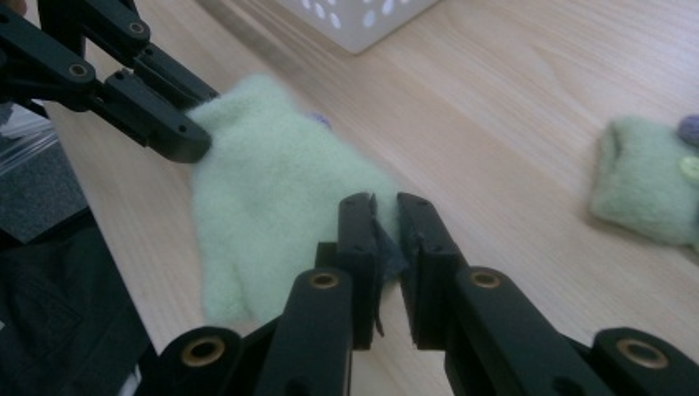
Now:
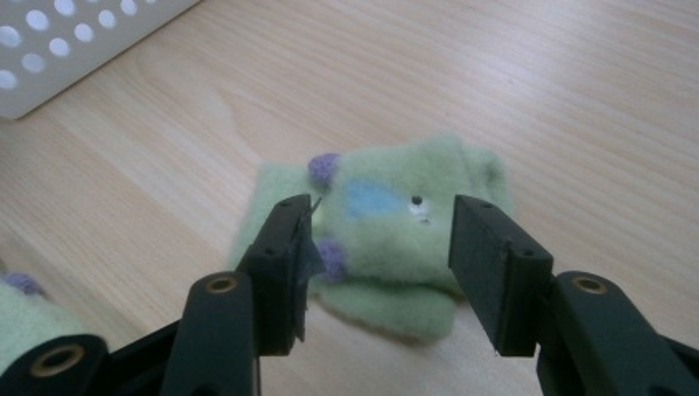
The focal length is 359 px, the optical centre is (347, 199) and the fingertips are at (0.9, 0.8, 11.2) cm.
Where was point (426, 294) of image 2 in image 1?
out of view
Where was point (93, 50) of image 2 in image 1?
[419, 1]
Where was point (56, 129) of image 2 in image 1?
[389, 66]
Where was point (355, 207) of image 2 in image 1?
out of view
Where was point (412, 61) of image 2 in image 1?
out of view
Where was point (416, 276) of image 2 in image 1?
out of view
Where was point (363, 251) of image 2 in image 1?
out of view
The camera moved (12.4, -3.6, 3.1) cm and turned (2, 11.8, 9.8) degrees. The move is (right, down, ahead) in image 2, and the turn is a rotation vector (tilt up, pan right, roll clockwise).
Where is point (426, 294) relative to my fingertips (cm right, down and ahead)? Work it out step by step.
Match in image 1: out of view, so can't triangulate
Depth ≈ 13.7 cm
Right of the camera = (x − centre x) × depth ÷ focal length = (426 − 347) × 13.7 ÷ 359 = 3.0 cm
Down from the camera = (y − centre y) × depth ÷ focal length = (294 − 199) × 13.7 ÷ 359 = 3.6 cm
From the fingertips = (right, down, depth) − fingertips = (3.0, 3.6, 13.7) − (0.9, 0.8, 11.2) = (2.1, 2.8, 2.5) cm
If I closed now, would that point be between the fingertips? no
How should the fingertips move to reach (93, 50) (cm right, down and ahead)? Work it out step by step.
Match in image 1: (419, 1)
Lens distortion: small
Corrected for the turn = (419, 1) rotated by (-2, -11.8, -9.8) degrees = (311, 16)
Parallax in x = 311 − 93 = 218 px
Pixels from centre = 311 − 347 = -36 px
Depth = (focal length × move right − pixels from centre × move ahead) ÷ parallax = (359 × 12.4 − (-36) × 3.1) ÷ 218 = (4451.6 − (-111.6)) ÷ 218 = 4563.2 ÷ 218 = 20.9 cm
Right of the camera ≈ -15.0 cm
Down from the camera ≈ -8.8 cm
From the fingertips = (right, down, depth) − fingertips = (-15.0, -8.8, 20.9) − (0.9, 0.8, 11.2) = (-15.9, -9.6, 9.7) cm
If I closed now, would that point be between the fingertips? no
